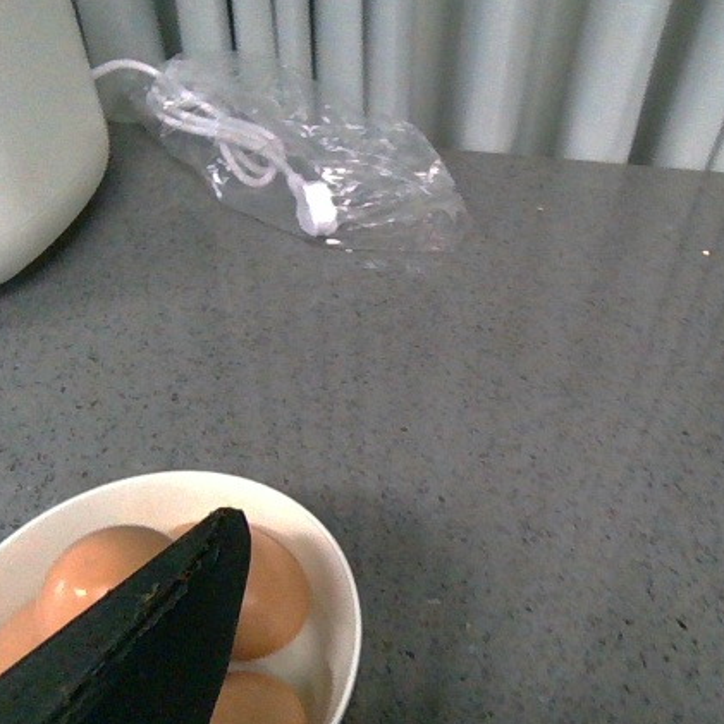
<question>how far do I still have to push forward to be even with the bowl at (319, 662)
Report lengths in inches.</question>
<answer>2.5</answer>
<question>Is the white appliance positioned less than 21 inches from the arm's fingertips? Return a boolean.</question>
<answer>true</answer>
<question>Sideways distance, fingertips to the bowl? Report lengths in inches. Positive means right.</question>
<answer>-2.0</answer>
<question>How far is the bowl from the tool's pointing line, up or down, in the wrist camera image? Report lengths in inches. Positive means up.</question>
<answer>-4.5</answer>
